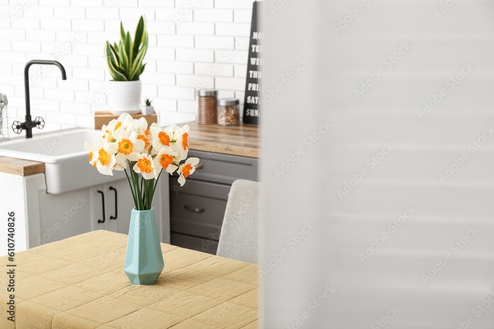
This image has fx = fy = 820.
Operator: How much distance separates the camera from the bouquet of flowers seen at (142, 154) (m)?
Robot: 2.264 m
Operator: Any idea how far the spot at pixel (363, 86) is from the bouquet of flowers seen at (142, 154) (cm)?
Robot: 96.8 cm
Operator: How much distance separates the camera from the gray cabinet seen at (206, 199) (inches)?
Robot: 140.7 in
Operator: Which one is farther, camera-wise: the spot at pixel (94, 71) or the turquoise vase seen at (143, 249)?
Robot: the spot at pixel (94, 71)
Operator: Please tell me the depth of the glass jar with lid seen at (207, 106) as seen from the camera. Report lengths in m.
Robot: 3.921 m
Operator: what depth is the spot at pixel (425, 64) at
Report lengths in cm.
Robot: 143.0 cm
